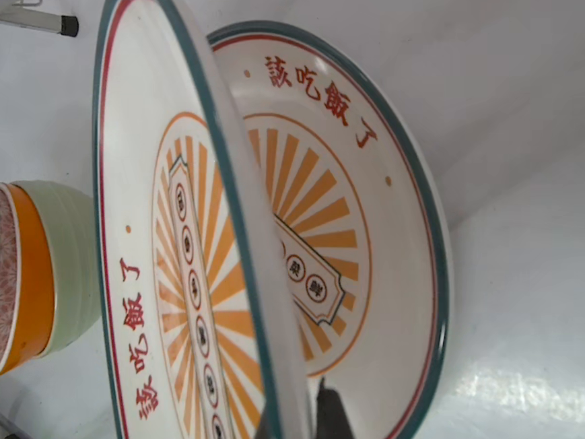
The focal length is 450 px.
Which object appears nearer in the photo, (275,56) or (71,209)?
(275,56)

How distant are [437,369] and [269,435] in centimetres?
11.8

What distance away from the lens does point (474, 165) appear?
0.170 meters

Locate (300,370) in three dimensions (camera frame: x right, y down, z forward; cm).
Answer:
(0.1, 2.0, 6.7)

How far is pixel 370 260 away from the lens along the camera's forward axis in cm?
19.1

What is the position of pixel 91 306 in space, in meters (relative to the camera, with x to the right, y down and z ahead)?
(-0.134, 0.052, 0.313)

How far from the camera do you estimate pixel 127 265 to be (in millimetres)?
227

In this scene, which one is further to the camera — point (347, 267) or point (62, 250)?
point (62, 250)

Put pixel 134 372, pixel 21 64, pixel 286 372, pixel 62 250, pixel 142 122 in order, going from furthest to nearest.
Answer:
pixel 21 64
pixel 62 250
pixel 134 372
pixel 142 122
pixel 286 372

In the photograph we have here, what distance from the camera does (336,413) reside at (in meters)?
0.089

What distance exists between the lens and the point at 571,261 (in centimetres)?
15.6

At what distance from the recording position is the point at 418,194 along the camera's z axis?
0.530ft

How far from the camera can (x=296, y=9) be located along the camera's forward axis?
214 millimetres

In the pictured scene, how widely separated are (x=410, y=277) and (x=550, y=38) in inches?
3.66

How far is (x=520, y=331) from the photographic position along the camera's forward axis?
0.562ft

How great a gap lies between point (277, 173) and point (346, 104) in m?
0.058

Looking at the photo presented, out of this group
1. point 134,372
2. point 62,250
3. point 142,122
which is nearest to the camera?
point 142,122

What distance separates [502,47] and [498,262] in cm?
7.4

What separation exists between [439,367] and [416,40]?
0.118 metres

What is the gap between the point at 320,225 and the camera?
0.207m

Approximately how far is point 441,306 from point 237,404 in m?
0.077

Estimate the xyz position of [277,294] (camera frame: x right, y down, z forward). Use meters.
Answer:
(-0.002, 0.009, 0.066)

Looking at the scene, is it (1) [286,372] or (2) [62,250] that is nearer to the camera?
(1) [286,372]
